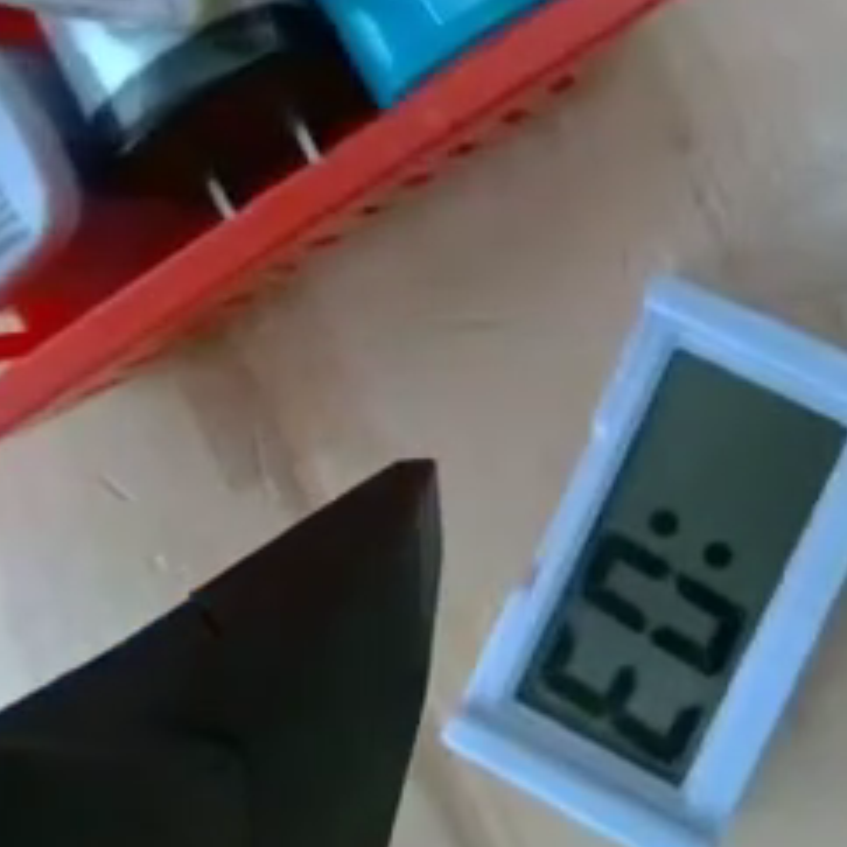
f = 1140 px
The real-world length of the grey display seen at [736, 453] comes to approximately 4.3 cm.
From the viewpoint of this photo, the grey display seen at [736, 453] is 12.3 cm away.
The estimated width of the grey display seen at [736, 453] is 2.0 cm.
